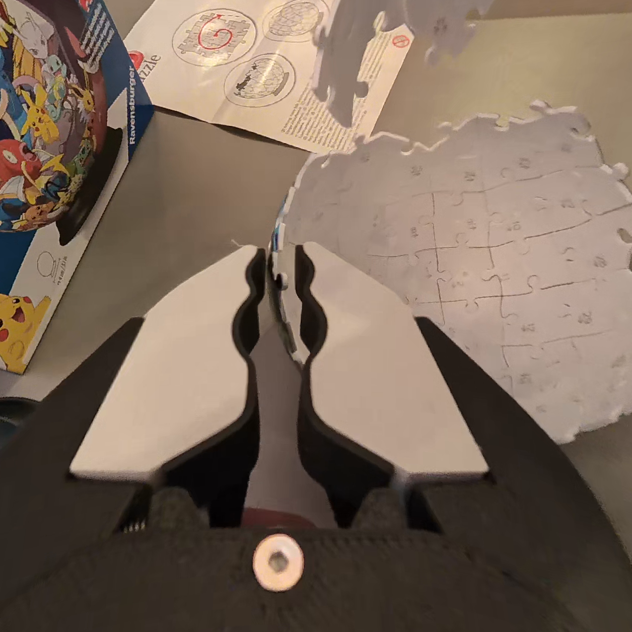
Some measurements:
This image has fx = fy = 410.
Question: Which is more close to camera, the surface at [497, 605] or the surface at [108, 162]?
Answer: surface at [497, 605]

Question: I need to know which is nearer the camera, the surface at [505, 1] or the surface at [68, 279].
Answer: surface at [68, 279]

Question: Give me the depth of the surface at [328, 74]. Report lengths in inches. Digits only.
Answer: 4.8

